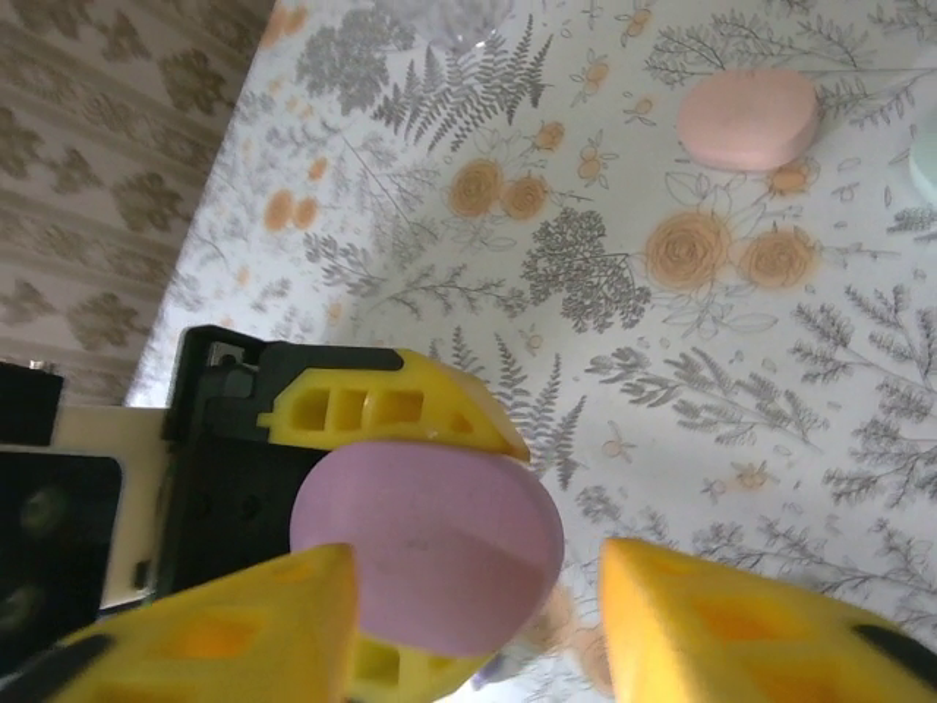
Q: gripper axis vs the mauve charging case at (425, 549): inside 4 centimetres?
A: Yes.
